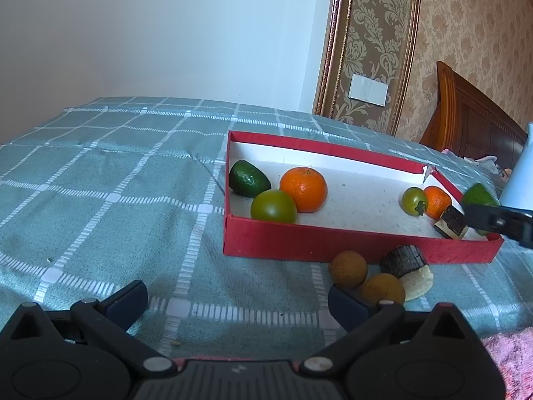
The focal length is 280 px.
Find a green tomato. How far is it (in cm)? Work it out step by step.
Pixel: (271, 205)
Opposite edges: (251, 202), (296, 208)
Size in pixels = √((296 − 251)² + (208 − 202)²) = 45 px
True size ≈ 3.4 cm
Depth = focal length × true size ÷ size in pixels = 280 × 3.4 ÷ 45 = 21.2 cm
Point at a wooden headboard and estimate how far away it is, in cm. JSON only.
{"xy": [457, 130], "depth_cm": 91.7}
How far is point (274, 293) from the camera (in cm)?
16.8
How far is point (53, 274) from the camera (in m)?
0.151
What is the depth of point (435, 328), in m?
0.070
